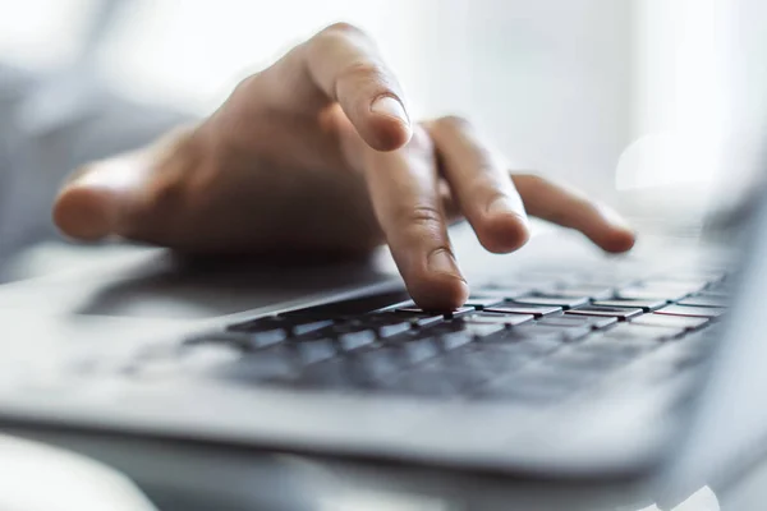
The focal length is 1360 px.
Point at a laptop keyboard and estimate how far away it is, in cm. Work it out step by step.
Location: (468, 343)
Opposite edges: (131, 368), (719, 317)
Size in the image = sqrt((719 - 131)^2 + (368 - 317)^2) = 590 px
Actual size: about 15.0 cm
Depth = focal length * actual size / size in the image = 1360 * 15.0 / 590 = 34.6 cm
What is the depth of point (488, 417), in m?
0.29
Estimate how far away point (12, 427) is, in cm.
30.6
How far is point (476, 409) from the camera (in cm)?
29.0
